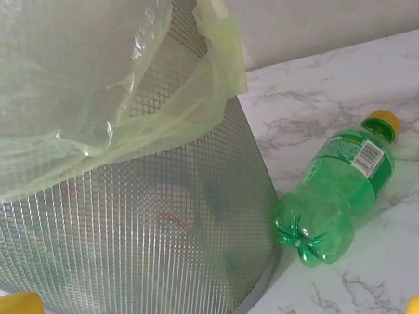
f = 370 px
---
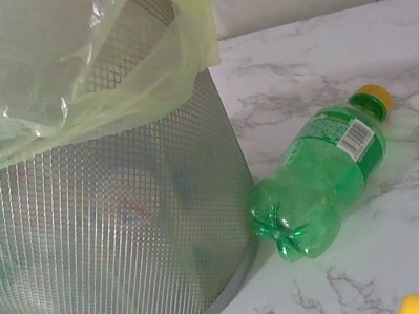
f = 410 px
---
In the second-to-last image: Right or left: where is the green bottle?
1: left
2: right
2: right
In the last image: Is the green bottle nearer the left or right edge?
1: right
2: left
1: right
